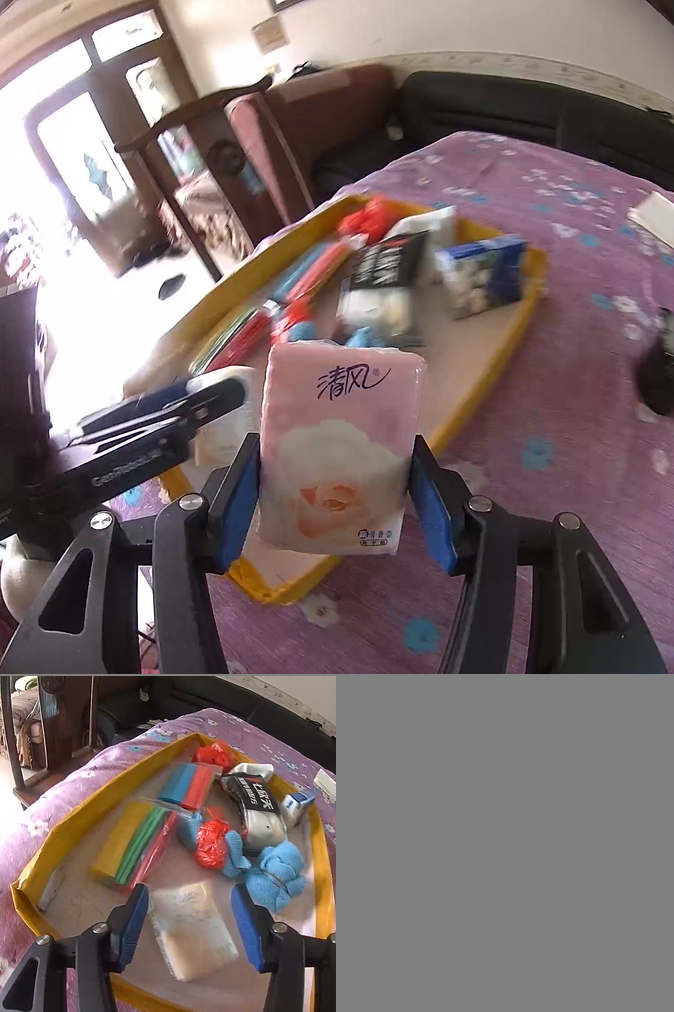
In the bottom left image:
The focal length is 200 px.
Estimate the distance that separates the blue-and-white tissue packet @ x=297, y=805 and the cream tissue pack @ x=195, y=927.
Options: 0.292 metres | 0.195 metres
0.195 metres
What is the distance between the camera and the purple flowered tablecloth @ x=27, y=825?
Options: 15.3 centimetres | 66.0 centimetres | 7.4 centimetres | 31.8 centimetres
15.3 centimetres
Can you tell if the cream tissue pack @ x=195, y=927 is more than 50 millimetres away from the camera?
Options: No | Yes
Yes
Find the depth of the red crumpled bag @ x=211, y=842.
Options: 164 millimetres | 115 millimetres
164 millimetres
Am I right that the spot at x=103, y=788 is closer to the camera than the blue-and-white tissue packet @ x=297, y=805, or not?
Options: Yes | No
Yes
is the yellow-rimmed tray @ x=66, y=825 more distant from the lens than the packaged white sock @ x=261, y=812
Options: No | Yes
No
